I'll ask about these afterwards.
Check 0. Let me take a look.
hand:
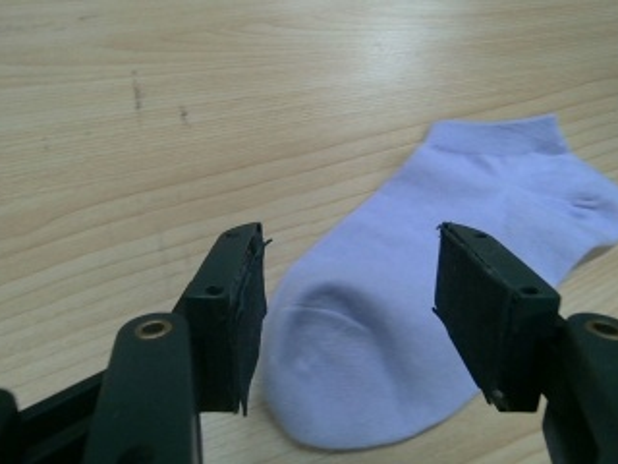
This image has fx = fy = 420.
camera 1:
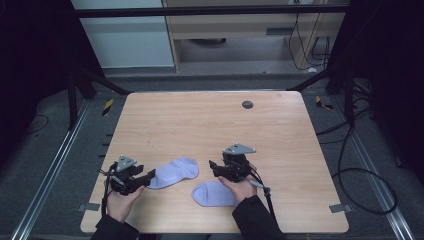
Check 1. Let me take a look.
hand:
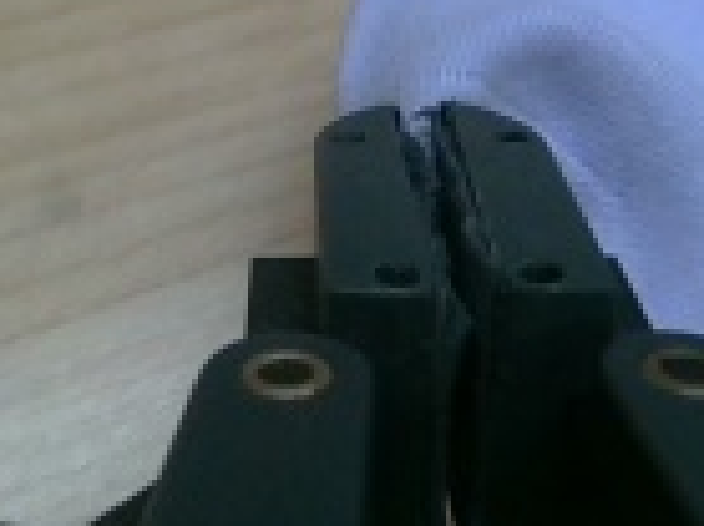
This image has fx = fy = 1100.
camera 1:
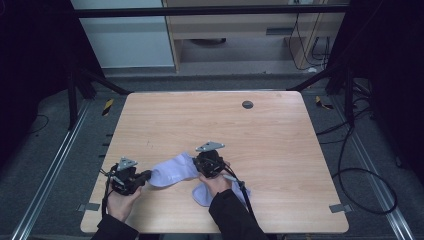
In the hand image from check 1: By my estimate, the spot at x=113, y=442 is 0.136 m from the camera.
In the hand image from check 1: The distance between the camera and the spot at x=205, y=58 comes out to 0.157 m.
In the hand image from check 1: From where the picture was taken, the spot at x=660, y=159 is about 0.126 m away.
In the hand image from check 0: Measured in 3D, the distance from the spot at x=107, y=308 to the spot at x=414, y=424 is 0.116 m.
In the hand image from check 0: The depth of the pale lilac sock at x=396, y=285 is 0.162 m.
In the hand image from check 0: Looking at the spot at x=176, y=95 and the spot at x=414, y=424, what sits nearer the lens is the spot at x=414, y=424.
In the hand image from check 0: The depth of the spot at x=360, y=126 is 0.212 m.
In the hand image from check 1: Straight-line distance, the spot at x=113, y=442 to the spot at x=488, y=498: 0.065 m.
